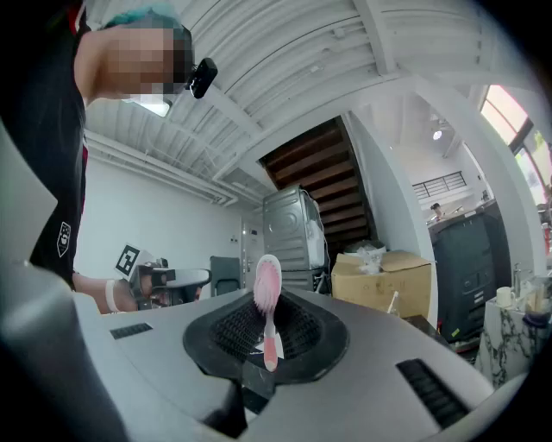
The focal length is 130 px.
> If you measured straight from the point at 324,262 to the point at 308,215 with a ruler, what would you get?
About 0.49 m.
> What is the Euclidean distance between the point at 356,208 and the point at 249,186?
About 2.00 m.
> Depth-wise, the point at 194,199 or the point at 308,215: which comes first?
The point at 308,215.
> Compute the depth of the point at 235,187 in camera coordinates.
About 2.26 m.
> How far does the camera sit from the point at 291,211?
About 1.26 m.
